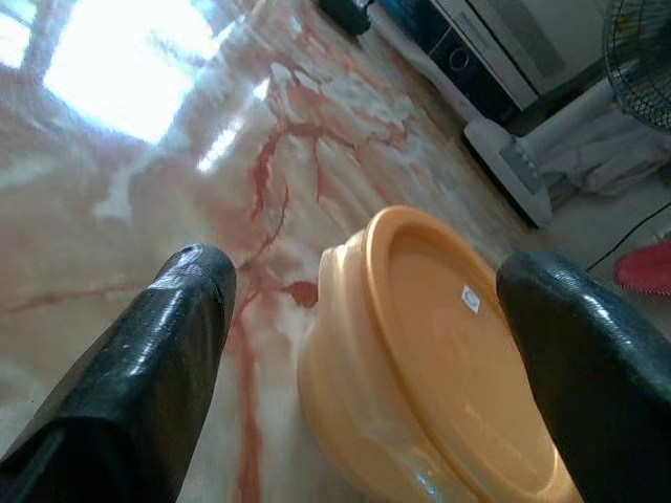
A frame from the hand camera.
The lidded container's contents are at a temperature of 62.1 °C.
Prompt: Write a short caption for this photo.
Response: Gripper reaching around an orange lidded container

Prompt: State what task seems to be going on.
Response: The gripper seems to be grasping or releasing a lidded plastic container on a marble-patterned surface.

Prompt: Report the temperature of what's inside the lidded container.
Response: The contents of the lidded container are at 62.1 °C.

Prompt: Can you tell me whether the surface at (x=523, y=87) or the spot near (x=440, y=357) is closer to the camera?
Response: The spot near (x=440, y=357)

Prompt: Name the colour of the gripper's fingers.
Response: Black

